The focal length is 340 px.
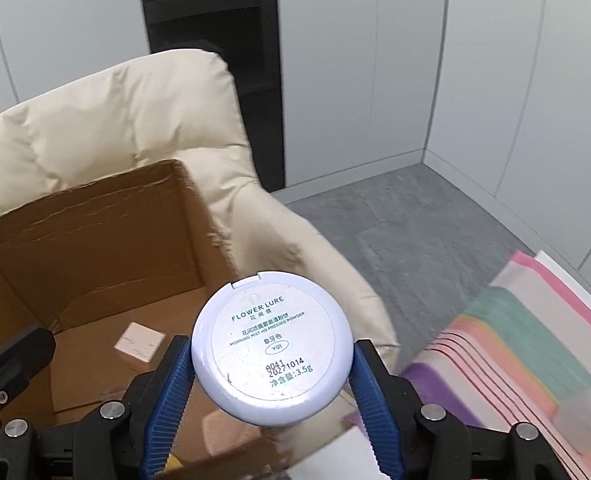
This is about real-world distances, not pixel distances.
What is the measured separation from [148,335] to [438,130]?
1.463 m

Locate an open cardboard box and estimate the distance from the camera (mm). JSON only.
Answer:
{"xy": [8, 263], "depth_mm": 308}

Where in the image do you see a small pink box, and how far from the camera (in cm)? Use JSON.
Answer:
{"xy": [139, 340], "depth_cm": 35.8}

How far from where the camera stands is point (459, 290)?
1.007m

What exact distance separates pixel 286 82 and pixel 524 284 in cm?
86.8

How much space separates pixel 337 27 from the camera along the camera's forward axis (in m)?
0.935

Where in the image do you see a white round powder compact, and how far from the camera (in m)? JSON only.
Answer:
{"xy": [272, 351], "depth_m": 0.108}

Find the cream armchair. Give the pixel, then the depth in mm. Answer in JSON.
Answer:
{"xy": [102, 130], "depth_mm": 447}

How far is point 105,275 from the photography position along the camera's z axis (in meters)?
0.403

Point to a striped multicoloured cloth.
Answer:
(560, 368)

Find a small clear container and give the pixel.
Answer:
(588, 417)

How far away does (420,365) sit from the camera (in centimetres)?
36.4

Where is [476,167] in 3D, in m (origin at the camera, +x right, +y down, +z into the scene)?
(0.772, -0.314, 1.279)

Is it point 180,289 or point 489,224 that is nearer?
point 180,289

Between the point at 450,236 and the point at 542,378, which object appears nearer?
the point at 542,378

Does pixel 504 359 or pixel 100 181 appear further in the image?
pixel 504 359

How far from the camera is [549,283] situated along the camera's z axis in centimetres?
44.1

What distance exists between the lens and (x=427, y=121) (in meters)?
1.409

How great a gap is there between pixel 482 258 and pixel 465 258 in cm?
7.1

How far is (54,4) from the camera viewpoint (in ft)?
1.668

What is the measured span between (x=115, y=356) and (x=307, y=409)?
397 millimetres

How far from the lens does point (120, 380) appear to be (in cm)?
36.8

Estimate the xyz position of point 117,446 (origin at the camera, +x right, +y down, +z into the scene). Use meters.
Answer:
(-0.039, 0.047, 0.059)
